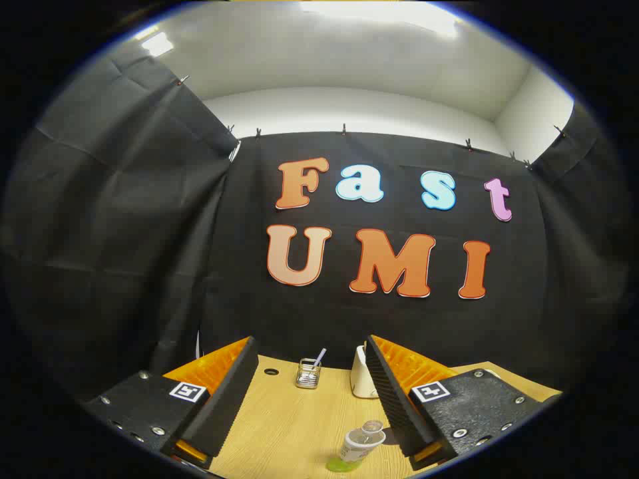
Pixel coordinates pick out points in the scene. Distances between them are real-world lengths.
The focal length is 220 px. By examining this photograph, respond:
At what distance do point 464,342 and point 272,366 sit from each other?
2.663 feet

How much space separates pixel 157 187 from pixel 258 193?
0.497 metres

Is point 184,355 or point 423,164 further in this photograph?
point 423,164

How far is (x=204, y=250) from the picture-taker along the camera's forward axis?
90.4cm

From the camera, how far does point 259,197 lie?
1018mm

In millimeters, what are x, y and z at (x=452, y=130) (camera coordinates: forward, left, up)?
(1116, -924, 875)

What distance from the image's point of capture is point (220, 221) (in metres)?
0.996

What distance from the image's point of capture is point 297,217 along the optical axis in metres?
0.953

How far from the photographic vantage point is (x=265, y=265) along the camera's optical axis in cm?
91.3

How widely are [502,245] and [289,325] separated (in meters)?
1.076

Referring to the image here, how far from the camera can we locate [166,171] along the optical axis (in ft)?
2.250

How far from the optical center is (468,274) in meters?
0.761

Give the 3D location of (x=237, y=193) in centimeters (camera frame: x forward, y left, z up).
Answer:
(103.6, 41.6, 27.0)

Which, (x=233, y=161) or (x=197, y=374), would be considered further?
(x=233, y=161)

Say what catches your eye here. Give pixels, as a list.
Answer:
- wooden table (288,426)
- small bottle (361,444)
- small clear glass cup (307,373)

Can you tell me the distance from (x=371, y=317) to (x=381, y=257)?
0.275 metres

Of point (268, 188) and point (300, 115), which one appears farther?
point (300, 115)

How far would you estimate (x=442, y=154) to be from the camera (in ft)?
3.169
